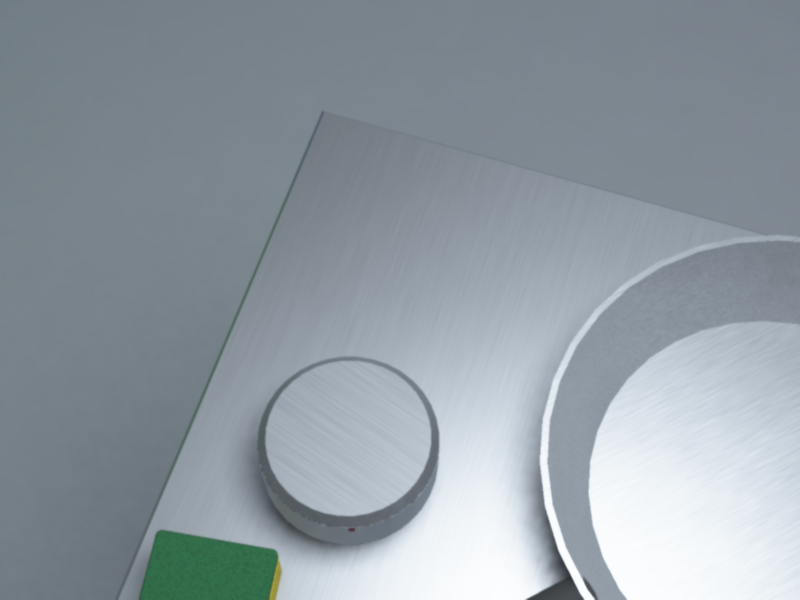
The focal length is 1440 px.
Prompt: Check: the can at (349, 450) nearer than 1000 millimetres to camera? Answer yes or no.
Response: Yes.

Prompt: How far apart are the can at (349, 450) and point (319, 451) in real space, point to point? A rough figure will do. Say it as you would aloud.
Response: Fourteen millimetres.

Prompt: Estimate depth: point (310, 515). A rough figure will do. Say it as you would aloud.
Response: Six hundred fifty-one millimetres.

